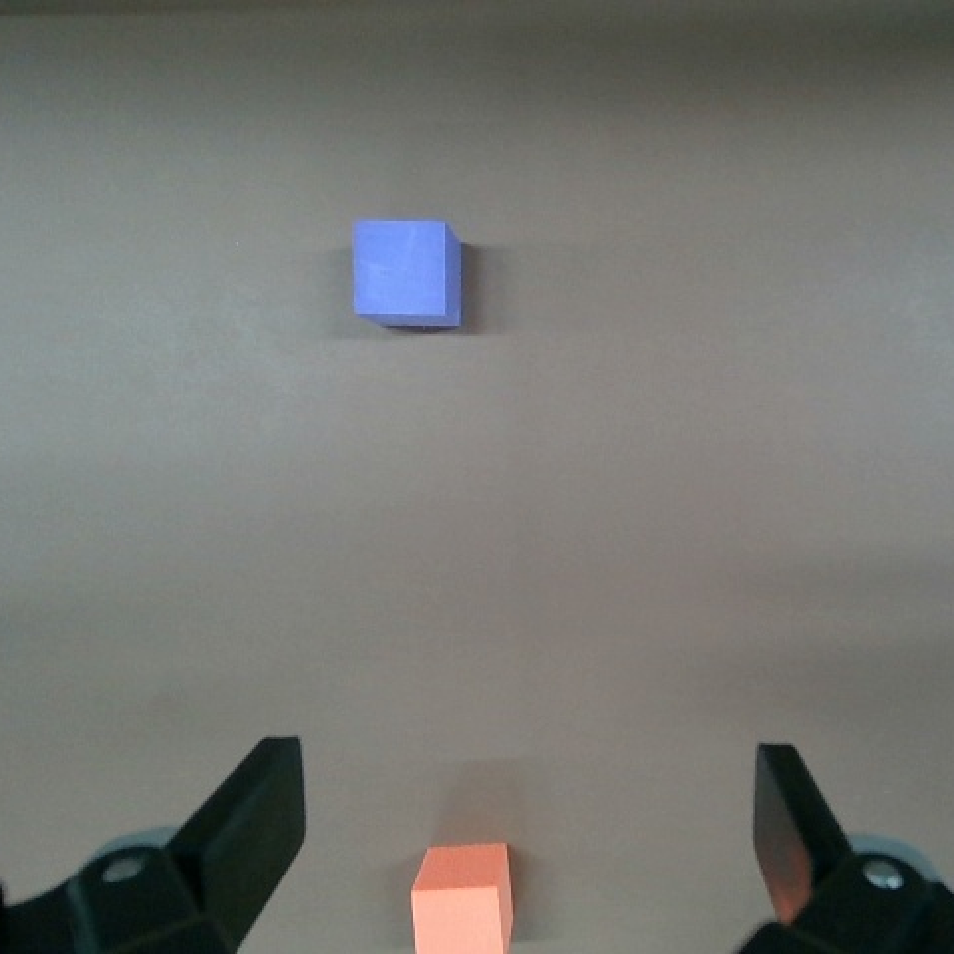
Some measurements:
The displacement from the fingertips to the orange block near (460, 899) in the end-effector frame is 73 mm to the left, 269 mm down and 333 mm forward.
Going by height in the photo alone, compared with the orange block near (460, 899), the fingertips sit higher.
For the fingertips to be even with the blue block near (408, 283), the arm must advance 345 mm.
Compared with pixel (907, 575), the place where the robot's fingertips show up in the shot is lower.
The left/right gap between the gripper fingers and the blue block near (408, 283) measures 100 mm to the left.
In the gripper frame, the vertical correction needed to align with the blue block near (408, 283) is 146 mm up.
